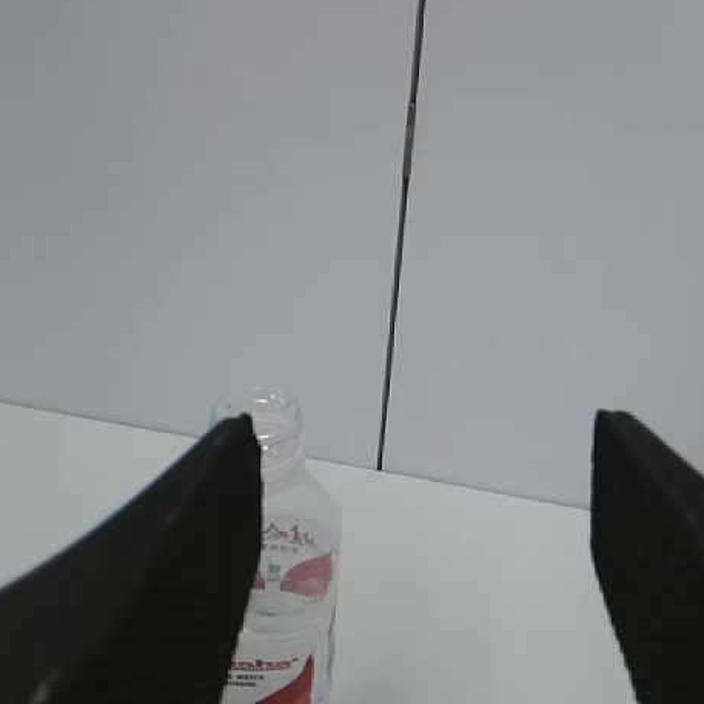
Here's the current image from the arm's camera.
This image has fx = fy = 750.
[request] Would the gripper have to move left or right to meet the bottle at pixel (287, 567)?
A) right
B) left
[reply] B) left
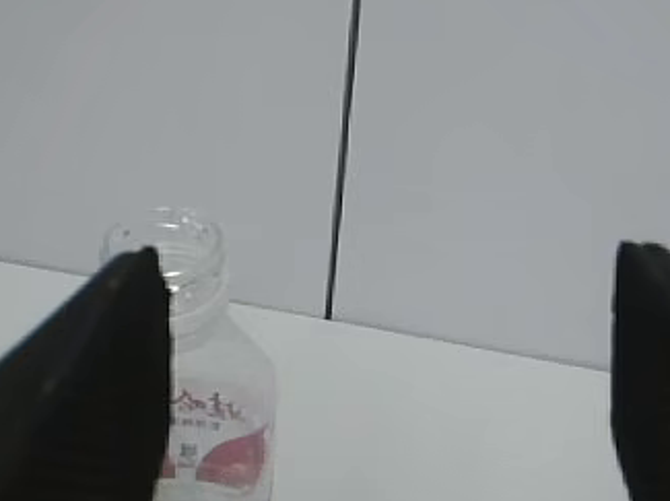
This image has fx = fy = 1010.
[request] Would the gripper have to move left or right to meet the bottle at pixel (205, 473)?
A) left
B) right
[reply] A) left
